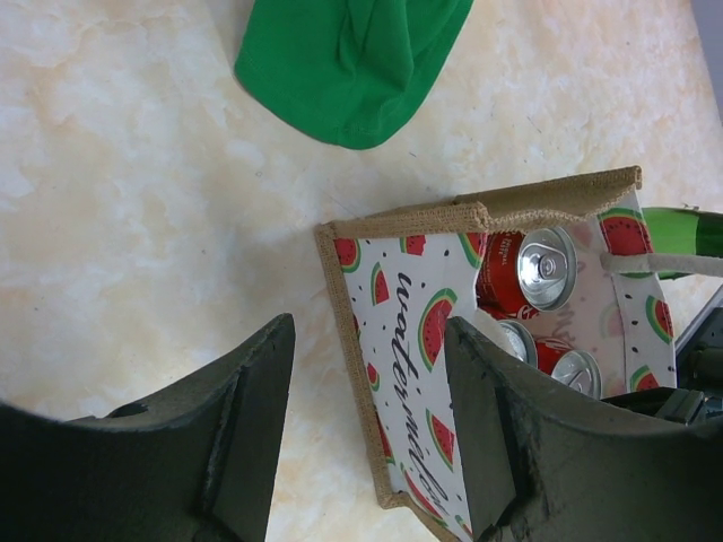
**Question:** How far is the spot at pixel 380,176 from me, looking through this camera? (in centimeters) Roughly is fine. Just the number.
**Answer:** 34

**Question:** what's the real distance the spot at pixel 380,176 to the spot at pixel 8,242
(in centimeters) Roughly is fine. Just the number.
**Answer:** 24

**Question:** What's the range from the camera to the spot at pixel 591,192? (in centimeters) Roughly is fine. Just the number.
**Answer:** 26

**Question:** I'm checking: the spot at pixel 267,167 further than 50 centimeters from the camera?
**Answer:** nope

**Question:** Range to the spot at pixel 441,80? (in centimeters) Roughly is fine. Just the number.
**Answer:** 37

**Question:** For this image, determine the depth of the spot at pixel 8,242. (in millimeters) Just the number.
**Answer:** 229

